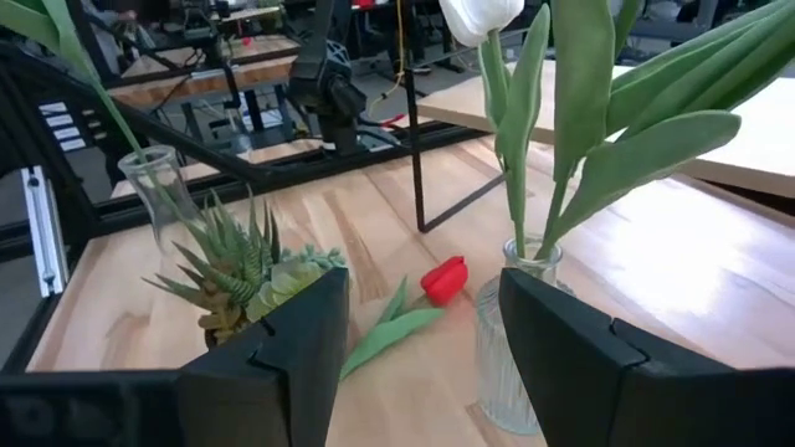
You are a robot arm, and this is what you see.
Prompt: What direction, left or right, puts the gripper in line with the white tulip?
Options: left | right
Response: right

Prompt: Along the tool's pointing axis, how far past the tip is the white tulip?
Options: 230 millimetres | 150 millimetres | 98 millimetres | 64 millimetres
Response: 98 millimetres

